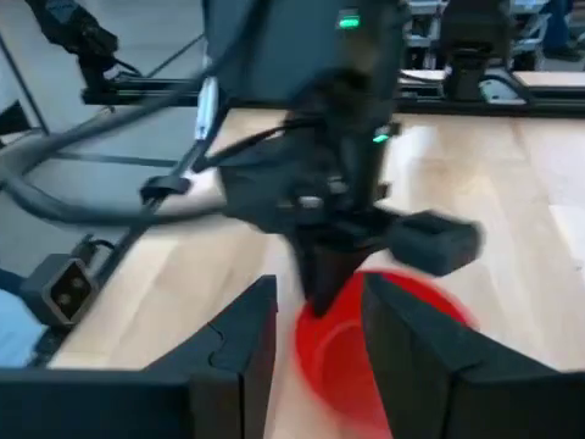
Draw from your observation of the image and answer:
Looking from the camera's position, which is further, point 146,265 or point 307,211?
point 146,265

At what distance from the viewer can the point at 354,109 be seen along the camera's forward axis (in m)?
0.218

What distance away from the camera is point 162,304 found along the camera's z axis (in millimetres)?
341

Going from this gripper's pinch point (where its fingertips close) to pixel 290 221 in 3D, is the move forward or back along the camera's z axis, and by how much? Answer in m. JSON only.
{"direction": "forward", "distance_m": 0.111}

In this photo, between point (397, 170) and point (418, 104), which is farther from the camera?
point (418, 104)

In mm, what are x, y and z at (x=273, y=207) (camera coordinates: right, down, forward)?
(-10, -6, 210)

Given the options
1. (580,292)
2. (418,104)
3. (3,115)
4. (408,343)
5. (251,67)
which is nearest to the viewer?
(408,343)

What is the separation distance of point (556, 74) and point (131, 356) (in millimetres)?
760

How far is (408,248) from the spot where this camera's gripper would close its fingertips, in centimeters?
11.1

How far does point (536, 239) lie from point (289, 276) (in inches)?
9.42

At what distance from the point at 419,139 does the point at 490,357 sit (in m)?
0.516

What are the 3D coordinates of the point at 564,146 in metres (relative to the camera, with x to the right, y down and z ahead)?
(0.344, -0.092, 0.511)

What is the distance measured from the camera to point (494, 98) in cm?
58.9

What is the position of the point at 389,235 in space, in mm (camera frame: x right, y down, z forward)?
(53, 9, 219)

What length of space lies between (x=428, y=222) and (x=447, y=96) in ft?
1.487

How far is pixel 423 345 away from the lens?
0.226 feet

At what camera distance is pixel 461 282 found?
34.8 centimetres

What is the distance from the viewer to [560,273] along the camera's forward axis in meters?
0.351

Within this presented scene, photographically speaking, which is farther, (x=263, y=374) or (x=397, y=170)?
(x=397, y=170)

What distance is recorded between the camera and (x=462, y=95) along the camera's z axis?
0.583 m

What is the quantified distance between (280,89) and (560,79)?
0.665m

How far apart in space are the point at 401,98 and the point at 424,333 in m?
0.582

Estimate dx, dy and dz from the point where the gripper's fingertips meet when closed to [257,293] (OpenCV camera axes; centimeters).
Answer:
(-1.4, -0.2, -1.9)

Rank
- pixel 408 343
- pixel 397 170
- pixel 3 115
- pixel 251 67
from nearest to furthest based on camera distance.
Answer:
pixel 408 343 → pixel 251 67 → pixel 397 170 → pixel 3 115

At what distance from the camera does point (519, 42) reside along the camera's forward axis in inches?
73.58

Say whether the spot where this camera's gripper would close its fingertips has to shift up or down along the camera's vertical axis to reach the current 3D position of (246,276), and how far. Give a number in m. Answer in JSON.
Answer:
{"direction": "down", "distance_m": 0.033}

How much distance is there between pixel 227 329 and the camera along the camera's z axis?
7.1 cm
